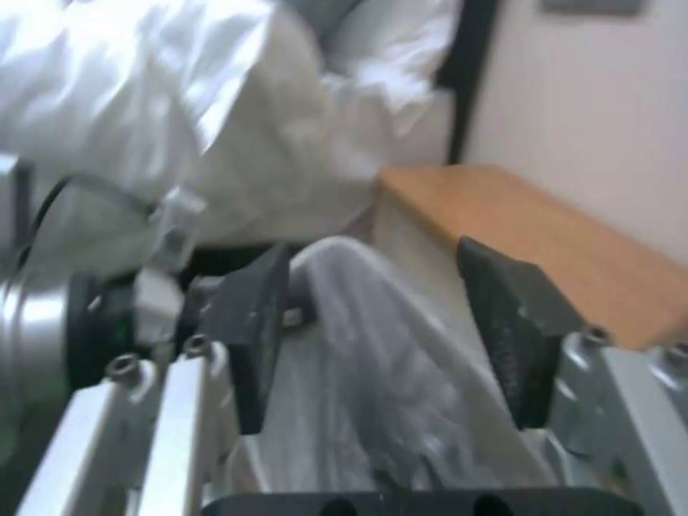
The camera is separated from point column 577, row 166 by 24.6 inches.
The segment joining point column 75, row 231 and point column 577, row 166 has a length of 29.5 inches.
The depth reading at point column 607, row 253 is 20.1 inches.
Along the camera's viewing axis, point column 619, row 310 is 15.4 inches out.
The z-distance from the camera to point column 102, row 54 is 12.0 inches.
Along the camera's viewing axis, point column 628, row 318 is 15.0 inches out.
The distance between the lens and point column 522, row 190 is 26.5 inches.
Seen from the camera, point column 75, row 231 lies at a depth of 12.7 inches.
